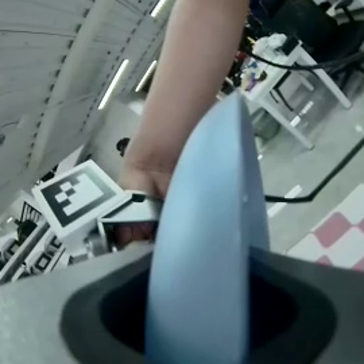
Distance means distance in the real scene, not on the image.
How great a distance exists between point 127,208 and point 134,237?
0.03 m

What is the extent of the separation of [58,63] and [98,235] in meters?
3.20

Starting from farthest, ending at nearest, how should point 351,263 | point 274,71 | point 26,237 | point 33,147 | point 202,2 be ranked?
1. point 33,147
2. point 26,237
3. point 274,71
4. point 351,263
5. point 202,2

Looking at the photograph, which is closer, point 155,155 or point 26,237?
point 155,155

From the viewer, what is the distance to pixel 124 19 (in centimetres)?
290.8

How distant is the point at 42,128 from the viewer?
9.841 feet

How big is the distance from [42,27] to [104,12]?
991 millimetres

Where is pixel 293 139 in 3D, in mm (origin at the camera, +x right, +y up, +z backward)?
(1200, 428, -1990)

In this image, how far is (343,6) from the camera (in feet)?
3.29

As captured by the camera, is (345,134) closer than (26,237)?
Yes

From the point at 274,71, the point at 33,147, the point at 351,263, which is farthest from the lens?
the point at 33,147

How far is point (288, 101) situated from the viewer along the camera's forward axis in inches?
93.74

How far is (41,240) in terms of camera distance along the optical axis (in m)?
2.63

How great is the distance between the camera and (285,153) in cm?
202.0

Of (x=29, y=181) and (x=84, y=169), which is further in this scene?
(x=29, y=181)

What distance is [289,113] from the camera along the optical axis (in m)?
2.24

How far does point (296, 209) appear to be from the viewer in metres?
1.56

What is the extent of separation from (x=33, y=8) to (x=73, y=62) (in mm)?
1192

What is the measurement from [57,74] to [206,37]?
3.28 metres

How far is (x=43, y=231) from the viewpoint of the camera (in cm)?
274.5

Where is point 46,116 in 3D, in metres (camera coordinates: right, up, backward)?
(-2.254, 1.003, -2.893)

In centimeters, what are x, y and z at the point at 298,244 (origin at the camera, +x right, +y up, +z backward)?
(31.5, -18.1, -51.6)

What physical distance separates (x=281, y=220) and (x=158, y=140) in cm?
172.1
